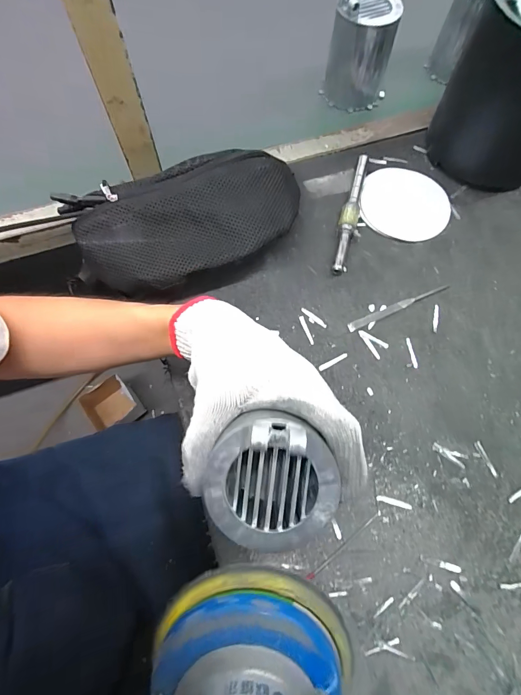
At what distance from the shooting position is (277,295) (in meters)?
0.425

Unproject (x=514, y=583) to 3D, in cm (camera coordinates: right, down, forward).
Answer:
(23.5, 21.8, 32.5)

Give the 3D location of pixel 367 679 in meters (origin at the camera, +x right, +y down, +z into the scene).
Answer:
(0.091, 0.283, 0.300)

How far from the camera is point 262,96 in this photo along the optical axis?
0.671 metres

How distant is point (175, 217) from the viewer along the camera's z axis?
15.48 inches

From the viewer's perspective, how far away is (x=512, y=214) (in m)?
0.469

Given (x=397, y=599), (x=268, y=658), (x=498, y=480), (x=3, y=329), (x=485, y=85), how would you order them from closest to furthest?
(x=268, y=658) < (x=3, y=329) < (x=397, y=599) < (x=498, y=480) < (x=485, y=85)

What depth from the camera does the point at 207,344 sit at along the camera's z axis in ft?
0.890

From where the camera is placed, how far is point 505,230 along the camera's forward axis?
18.07 inches

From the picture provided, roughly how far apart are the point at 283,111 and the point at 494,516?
72.4 cm

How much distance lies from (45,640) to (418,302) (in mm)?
519

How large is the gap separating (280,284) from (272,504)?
268 millimetres

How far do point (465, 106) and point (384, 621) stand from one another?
57.1 cm

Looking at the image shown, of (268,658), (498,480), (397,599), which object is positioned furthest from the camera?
(498,480)

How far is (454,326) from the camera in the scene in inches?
16.39

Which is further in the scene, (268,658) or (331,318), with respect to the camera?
(331,318)

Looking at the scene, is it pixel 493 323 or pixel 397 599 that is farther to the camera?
pixel 493 323

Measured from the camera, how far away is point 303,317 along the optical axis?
1.363 feet

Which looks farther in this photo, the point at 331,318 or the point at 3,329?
the point at 331,318

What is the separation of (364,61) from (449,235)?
0.913 feet

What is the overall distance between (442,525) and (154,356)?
0.319m

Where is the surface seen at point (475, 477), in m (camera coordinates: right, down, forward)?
(0.219, 0.132, 0.358)

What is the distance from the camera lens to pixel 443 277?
17.19 inches
